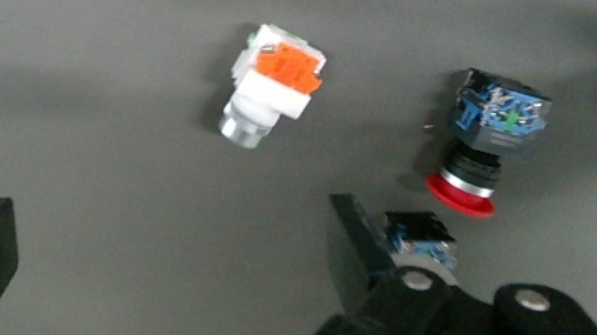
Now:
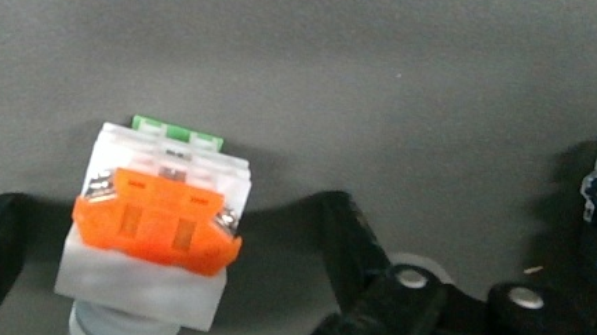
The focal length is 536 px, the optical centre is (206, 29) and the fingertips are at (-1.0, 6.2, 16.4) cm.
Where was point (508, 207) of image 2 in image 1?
[424, 94]
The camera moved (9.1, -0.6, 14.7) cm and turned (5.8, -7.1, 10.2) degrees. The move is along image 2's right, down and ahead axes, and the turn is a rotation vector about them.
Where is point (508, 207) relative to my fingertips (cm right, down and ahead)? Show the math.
Same point in image 1: (424, 94)
Lens distortion: small
With the camera's turn undone = (424, 94) rotated by (-5.8, 7.1, -10.2) degrees = (524, 106)
Shift in y = 106 − 207 = -101 px
Pixels from centre = 106 − 29 = 77 px
Depth = (focal length × move down − pixels from centre × move ahead) ÷ shift = (536 × (-0.6) − 77 × 14.7) ÷ (-101) = (-321.6 − 1131.9) ÷ (-101) = -1453.5 ÷ (-101) = 14.4 cm
Right of the camera = (x − centre x) × depth ÷ focal length = (508 − 206) × 14.4 ÷ 536 = 8.1 cm
Down from the camera = (y − centre y) × depth ÷ focal length = (207 − 29) × 14.4 ÷ 536 = 4.8 cm
From the fingertips = (right, down, depth) − fingertips = (8.1, 4.8, 14.4) − (-1.0, 6.2, 16.4) = (9.1, -1.4, -2.0) cm
If I closed now, would that point be between the fingertips? no
